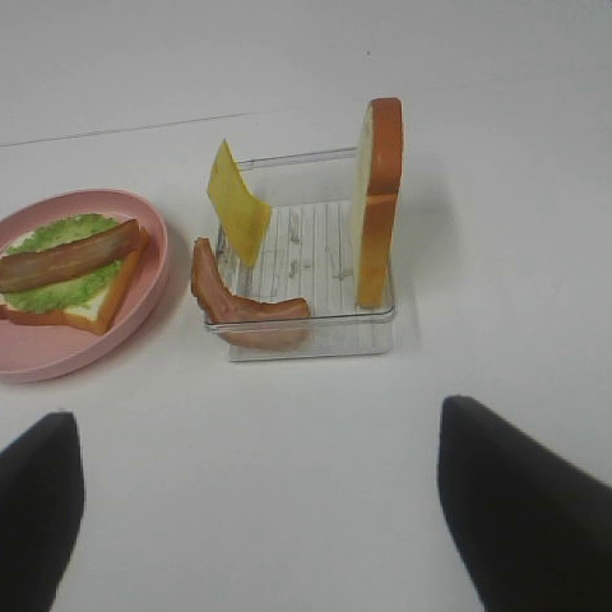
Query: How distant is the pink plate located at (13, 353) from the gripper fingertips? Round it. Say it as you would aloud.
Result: Seventeen inches.
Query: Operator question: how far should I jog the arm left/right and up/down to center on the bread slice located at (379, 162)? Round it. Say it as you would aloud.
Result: Right three inches, then up zero inches.
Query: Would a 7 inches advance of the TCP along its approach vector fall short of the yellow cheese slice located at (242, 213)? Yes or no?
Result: Yes.
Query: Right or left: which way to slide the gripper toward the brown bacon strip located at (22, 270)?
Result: Left.
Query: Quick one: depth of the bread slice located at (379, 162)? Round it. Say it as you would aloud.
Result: Sixteen inches.
